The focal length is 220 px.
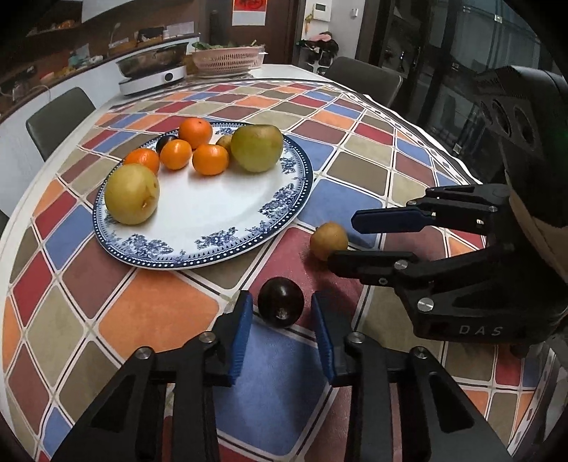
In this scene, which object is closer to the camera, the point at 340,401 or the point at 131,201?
the point at 340,401

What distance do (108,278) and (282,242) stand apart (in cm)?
13.6

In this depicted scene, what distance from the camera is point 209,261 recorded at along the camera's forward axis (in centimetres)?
12.7

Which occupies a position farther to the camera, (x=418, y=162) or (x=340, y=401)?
(x=418, y=162)

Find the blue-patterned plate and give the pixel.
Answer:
(199, 227)

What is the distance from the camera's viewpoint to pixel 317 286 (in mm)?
138

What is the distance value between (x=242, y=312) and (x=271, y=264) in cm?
5.1

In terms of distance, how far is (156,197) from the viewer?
0.145 metres

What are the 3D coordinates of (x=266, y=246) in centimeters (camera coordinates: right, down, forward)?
(-1.1, 0.3, 15.4)

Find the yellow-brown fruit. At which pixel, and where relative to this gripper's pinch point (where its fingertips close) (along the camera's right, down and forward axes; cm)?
[328,241], offset (3.0, -3.5, 0.4)

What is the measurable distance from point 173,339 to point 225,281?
50mm

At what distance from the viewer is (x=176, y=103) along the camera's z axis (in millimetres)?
357

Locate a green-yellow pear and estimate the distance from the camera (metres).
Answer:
(257, 148), 0.174 metres

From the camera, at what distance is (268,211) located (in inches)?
6.30

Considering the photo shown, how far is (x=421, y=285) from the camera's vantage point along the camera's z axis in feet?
0.265

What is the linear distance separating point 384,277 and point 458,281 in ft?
0.126

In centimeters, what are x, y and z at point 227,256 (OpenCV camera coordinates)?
(-3.3, 0.9, 13.0)

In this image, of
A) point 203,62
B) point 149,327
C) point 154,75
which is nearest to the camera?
point 149,327

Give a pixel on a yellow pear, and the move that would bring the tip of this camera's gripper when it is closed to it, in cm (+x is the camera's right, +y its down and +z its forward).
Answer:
[132,194], offset (-10.6, -6.9, -0.4)

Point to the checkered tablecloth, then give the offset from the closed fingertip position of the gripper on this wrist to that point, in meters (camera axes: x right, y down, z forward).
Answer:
(160, 313), offset (-0.075, 0.010, -0.015)

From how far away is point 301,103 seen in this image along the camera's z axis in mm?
370

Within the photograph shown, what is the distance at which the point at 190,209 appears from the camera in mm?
167
